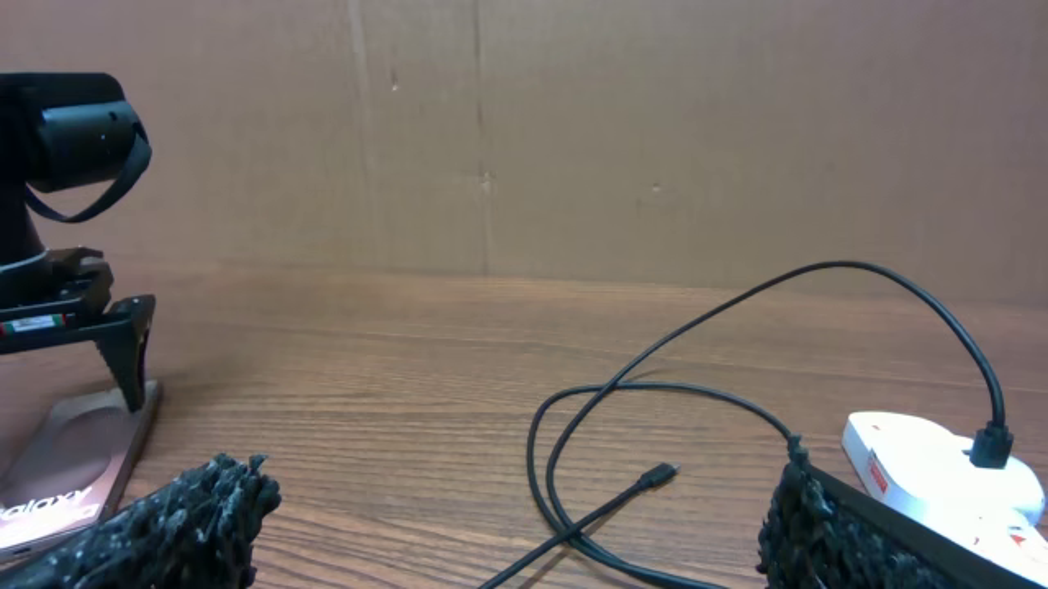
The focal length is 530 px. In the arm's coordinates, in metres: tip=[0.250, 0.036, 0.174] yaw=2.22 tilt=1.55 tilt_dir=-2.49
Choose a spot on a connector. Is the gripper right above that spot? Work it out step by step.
Connector: pixel (991, 449)
Going straight down, the gripper lands: below the picture
Error right in the picture ≈ 0.232 m
Error up in the picture ≈ 0.135 m
Picture right, in the arm's axes = (cos(yaw), sin(yaw)) = (cos(2.22), sin(2.22)) = (-0.605, 0.797)
Picture up, in the arm's axes = (-sin(yaw), cos(yaw)) = (-0.797, -0.605)
Move = error right · picture right + error up · picture up = 0.232 · (-0.605, 0.797) + 0.135 · (-0.797, -0.605) = (-0.248, 0.103) m
Target = tip + move = (0.250, 0.036) + (-0.248, 0.103) = (0.002, 0.139) m
Length of the move = √((-0.248)² + 0.103²) = 0.269 m
Lined up (within 0.02 m)? 0.269 ≥ 0.02, so no
